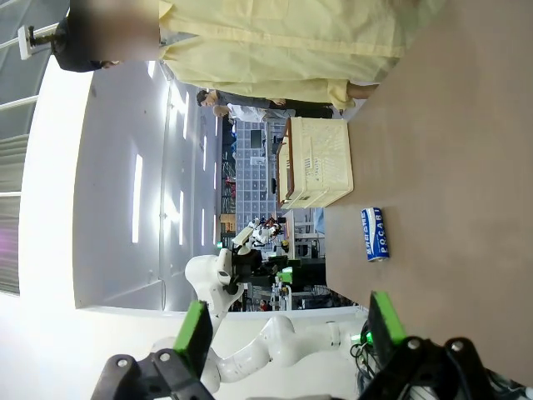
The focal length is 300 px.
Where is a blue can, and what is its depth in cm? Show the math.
Location: (371, 216)
Opposite edges: (369, 208), (378, 260)
Apparent size = sqrt((378 - 369)**2 + (260 - 208)**2) = 53 px
Real size ~ 12.6 cm
Distance from the camera = focal length * real size / apparent size = 300 * 12.6 / 53 = 71.3 cm
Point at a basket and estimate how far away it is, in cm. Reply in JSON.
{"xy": [315, 177], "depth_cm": 88.9}
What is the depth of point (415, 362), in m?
0.083
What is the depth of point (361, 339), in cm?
94.6
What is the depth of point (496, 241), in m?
0.328
